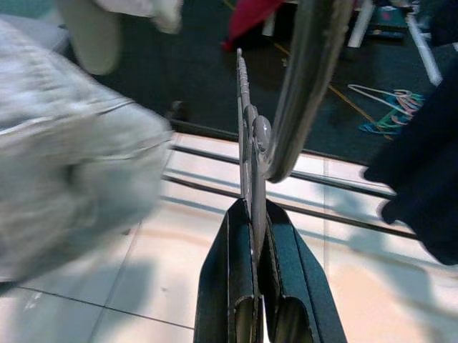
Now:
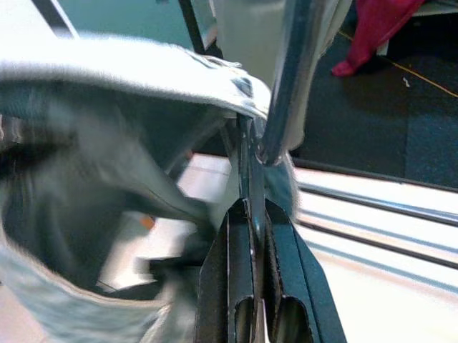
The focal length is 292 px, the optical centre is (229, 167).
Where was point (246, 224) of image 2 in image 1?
on the gripper
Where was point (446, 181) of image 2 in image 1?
[304, 146]
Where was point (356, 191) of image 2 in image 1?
[234, 153]
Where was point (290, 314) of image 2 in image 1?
on the gripper
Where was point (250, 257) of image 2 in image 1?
on the gripper
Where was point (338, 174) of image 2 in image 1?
[219, 137]
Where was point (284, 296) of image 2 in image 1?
on the gripper
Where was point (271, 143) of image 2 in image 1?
on the gripper
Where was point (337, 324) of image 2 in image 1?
on the gripper
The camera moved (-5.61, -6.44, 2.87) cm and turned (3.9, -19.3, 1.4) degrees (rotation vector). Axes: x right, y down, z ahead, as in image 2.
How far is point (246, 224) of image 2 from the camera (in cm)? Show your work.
Same point in image 1: it moves with the camera, so can't triangulate
Depth ≈ 8.4 cm
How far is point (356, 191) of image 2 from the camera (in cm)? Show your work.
Same point in image 1: (234, 153)
Lens distortion: small
Corrected for the turn = (234, 153) rotated by (-3.9, 19.3, -1.4) degrees = (337, 171)
Parallax in y = 171 − 191 = -20 px
Pixels from centre = 171 − 167 = 4 px
Depth = (focal length × move down − pixels from centre × move ahead) / parallax = (292 × (-6.44) − 4 × 2.87) / (-20) = (-1880.48 − 11.48) / (-20) = -1891.96 / (-20) = 94.6 cm
